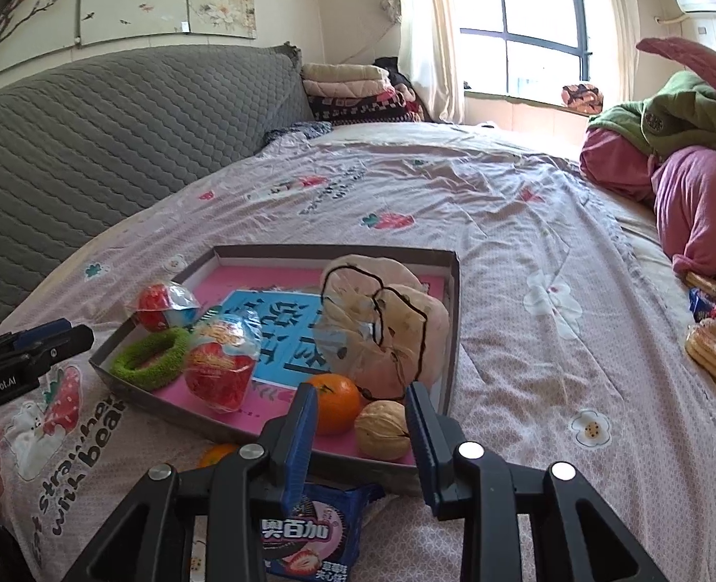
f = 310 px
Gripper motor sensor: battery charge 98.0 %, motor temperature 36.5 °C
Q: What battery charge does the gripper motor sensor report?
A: 98.0 %
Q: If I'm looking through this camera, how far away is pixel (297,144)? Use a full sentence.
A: From the viewpoint of this photo, pixel (297,144) is 101.1 cm away.
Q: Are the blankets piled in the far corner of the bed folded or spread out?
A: Folded and stacked
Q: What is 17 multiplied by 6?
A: 102
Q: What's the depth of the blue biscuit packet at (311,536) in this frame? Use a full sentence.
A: Measured from the camera, the blue biscuit packet at (311,536) is 11.0 cm away.
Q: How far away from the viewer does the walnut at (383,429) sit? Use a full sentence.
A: The distance from the camera to the walnut at (383,429) is 14.8 cm.
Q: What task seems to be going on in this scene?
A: Grippers seem to be sorting or picking up small items in and around a shallow box on a bed.
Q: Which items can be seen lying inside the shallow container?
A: A fuzzy green ring, red wrapped snacks, a scrunchie, an orange and a walnut
